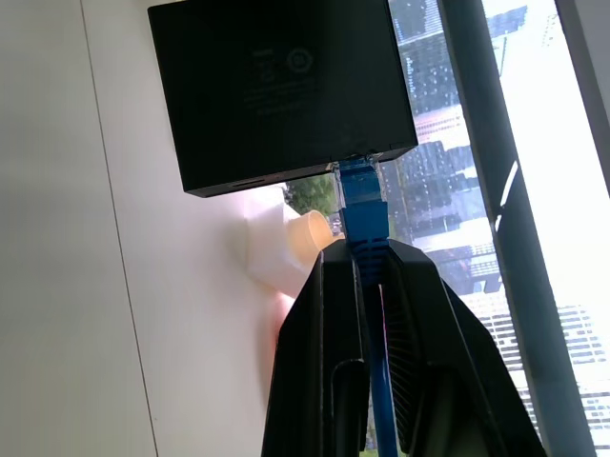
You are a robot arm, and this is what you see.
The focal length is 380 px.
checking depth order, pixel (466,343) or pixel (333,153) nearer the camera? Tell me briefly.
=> Pixel (466,343), it seems.
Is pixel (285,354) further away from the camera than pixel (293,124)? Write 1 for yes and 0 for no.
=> 0
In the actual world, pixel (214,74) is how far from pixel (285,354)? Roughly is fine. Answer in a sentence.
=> That's roughly 7 centimetres.
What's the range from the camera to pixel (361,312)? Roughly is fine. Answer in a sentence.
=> It's 7 centimetres away.
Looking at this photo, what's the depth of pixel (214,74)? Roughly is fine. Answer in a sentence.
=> Its depth is about 9 centimetres.
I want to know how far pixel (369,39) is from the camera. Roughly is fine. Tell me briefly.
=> Looks like 9 centimetres.
